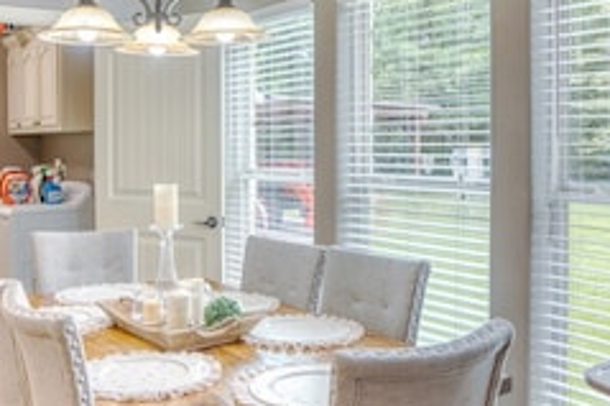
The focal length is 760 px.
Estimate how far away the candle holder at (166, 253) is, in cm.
241.0
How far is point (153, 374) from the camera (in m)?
1.896
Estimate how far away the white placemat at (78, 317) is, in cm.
242.0
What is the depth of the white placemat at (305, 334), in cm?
225.4
